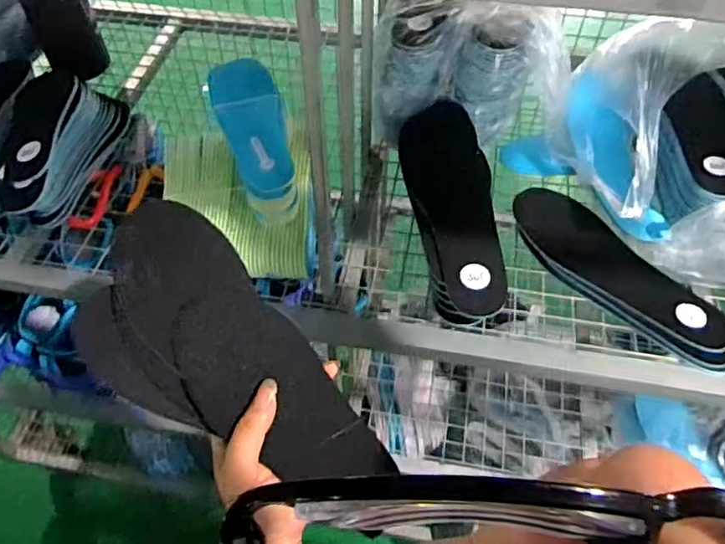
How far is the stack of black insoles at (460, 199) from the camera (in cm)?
60.6
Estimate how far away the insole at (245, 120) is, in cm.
57.2
